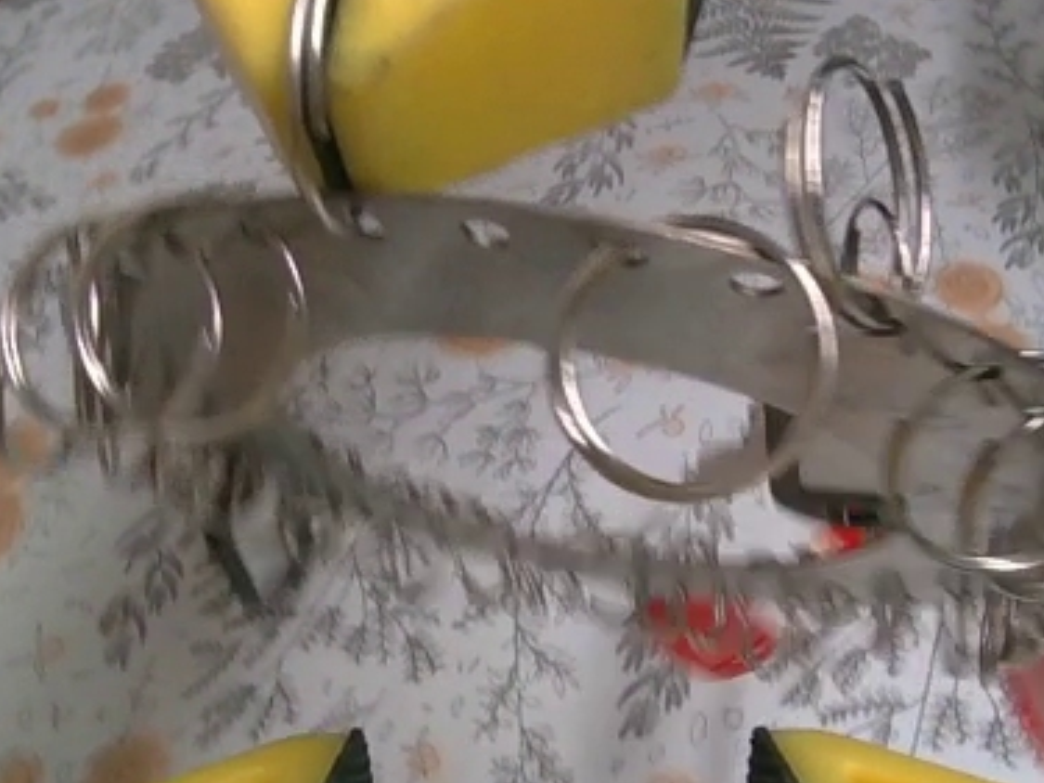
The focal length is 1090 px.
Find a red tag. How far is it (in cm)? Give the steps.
Position in the image: (719, 647)
Edges: (658, 638), (775, 638)
Size in the image = 775 - 658 = 117 px
Physical size ~ 3.7 cm
Distance = focal length * physical size / size in the image = 1090 * 3.7 / 117 = 34.5 cm
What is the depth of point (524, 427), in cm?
42.1
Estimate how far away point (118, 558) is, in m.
0.406
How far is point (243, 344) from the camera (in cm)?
9.9
